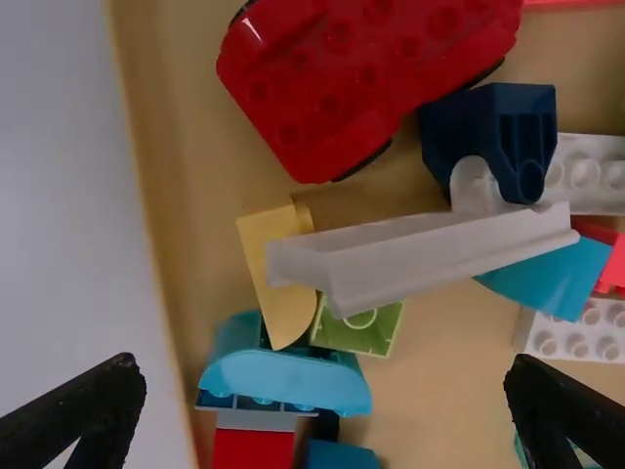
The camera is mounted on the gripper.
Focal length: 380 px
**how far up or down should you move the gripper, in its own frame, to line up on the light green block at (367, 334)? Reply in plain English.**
In the gripper's own frame, the vertical correction needed to align with the light green block at (367, 334) is 2.5 cm down.

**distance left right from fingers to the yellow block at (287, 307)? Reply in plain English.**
The left/right displacement of the yellow block at (287, 307) relative to the tool tip is 1.2 cm left.

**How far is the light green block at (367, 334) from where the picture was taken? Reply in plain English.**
The image puts the light green block at (367, 334) at a depth of 14.7 cm.

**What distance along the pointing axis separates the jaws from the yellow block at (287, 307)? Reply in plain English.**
The fingertips would draw level with the yellow block at (287, 307) after a forward move of 3.6 cm.

